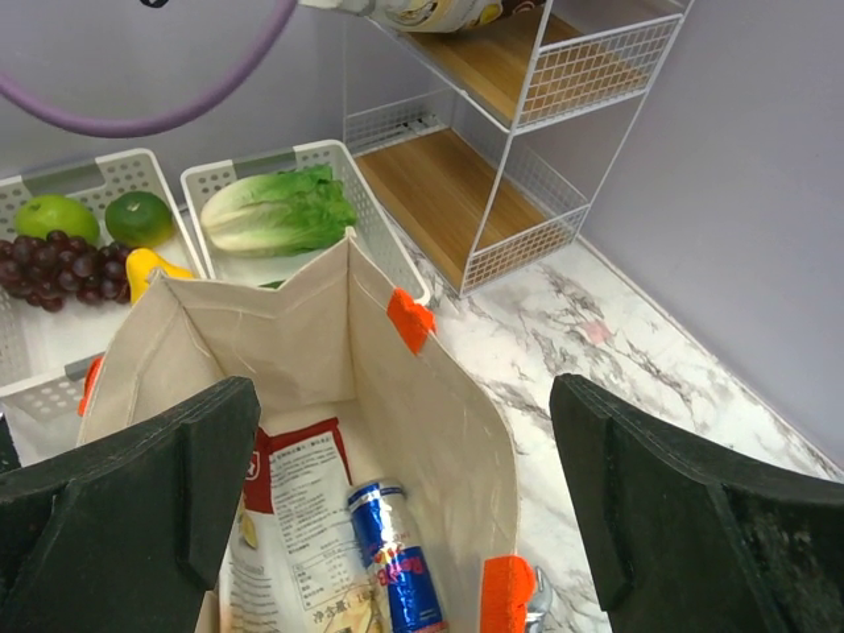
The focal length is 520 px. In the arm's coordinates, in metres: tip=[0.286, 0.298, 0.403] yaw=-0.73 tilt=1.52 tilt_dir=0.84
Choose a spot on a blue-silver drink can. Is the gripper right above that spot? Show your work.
Blue-silver drink can: pixel (385, 528)
Where the gripper would land: (370, 600)
Error right in the picture ≈ 0.009 m
Error up in the picture ≈ 0.054 m
Picture right, in the arm's axes = (cos(yaw), sin(yaw)) = (cos(-0.73), sin(-0.73)) = (0.745, -0.667)
Picture up, in the arm's axes = (-sin(yaw), cos(yaw)) = (0.667, 0.745)
Move = error right · picture right + error up · picture up = 0.009 · (0.745, -0.667) + 0.054 · (0.667, 0.745) = (0.043, 0.034) m
New position = tip + move = (0.286, 0.298) + (0.043, 0.034) = (0.329, 0.332) m
Distance to move = √(0.043² + 0.034²) = 0.055 m
Lined up (within 0.02 m)? 0.055 ≥ 0.02, so no
